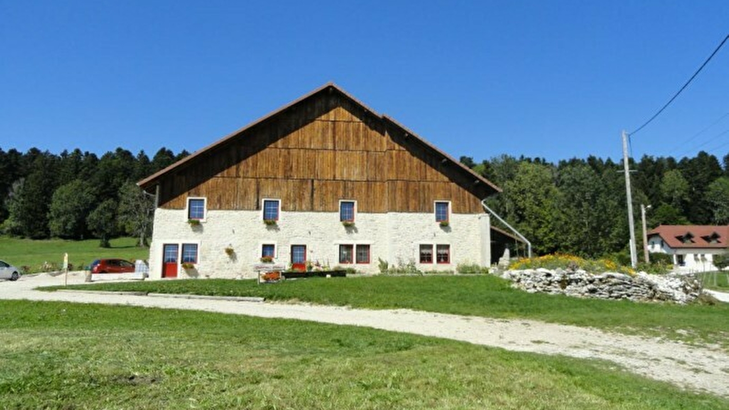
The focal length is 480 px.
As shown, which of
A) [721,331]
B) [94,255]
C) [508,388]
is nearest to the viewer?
[508,388]

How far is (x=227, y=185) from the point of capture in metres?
30.1

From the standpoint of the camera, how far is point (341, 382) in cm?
573

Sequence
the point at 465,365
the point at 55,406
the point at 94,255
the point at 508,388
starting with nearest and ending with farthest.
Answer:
the point at 55,406 < the point at 508,388 < the point at 465,365 < the point at 94,255

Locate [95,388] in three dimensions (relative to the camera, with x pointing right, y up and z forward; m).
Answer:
(-2.99, -2.04, 5.35)

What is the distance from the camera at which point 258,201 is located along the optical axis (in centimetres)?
3025

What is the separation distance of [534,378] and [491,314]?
9.65 metres

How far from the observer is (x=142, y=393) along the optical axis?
17.1 feet

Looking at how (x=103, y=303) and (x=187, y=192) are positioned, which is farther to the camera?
(x=187, y=192)

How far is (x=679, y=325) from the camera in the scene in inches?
537

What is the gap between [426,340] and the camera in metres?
10.0

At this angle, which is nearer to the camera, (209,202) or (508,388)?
(508,388)

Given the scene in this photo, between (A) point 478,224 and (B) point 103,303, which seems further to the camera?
(A) point 478,224

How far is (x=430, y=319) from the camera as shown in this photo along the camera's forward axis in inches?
580

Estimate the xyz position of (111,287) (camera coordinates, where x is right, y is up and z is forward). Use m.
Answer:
(-11.47, -3.75, 21.80)

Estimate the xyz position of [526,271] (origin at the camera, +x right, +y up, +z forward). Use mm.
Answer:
(7337, -3003, 21797)

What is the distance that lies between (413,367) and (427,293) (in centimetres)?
1411

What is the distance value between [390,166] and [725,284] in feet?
78.5

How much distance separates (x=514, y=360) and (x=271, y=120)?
1033 inches

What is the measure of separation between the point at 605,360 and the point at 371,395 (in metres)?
6.10

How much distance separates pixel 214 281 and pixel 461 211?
1654 centimetres

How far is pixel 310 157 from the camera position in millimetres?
31219

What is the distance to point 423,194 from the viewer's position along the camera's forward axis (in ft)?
105
